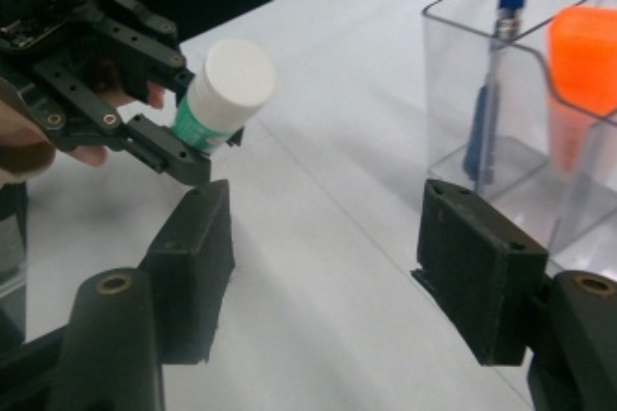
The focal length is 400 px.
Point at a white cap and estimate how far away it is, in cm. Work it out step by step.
Pixel: (239, 71)
Endpoints: (209, 128), (255, 45)
Size in the image = √((255 - 209)² + (128 - 45)²) = 95 px
Real size ≈ 3.8 cm
Depth = focal length × real size / size in the image = 400 × 3.8 / 95 = 16.0 cm
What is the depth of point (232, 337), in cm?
20.5
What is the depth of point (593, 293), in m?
0.062
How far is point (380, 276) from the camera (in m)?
0.207
